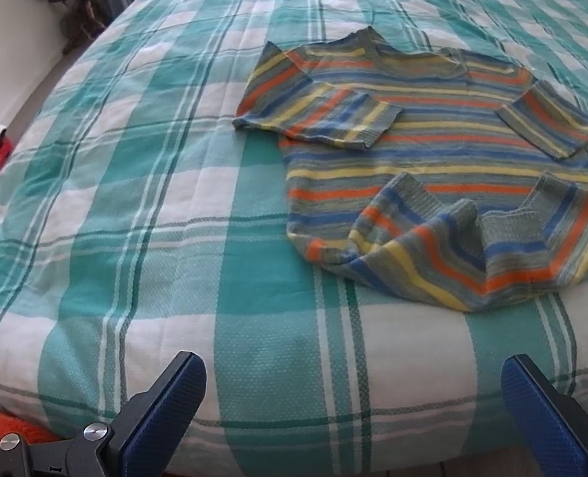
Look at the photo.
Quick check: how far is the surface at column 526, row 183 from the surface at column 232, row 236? That's roughly 29.3 centimetres.
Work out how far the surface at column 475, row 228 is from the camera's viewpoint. Its depth is about 25.1 centimetres.
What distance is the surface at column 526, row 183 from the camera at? Roughly 30.7 centimetres.
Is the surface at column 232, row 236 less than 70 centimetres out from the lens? yes
